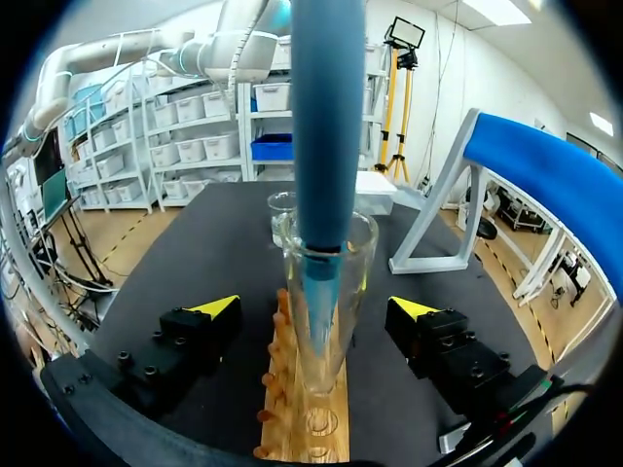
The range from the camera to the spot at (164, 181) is 1.88 meters.
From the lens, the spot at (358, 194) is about 0.43 meters away.
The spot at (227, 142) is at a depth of 1.60 meters.
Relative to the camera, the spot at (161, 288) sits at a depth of 0.25 meters.
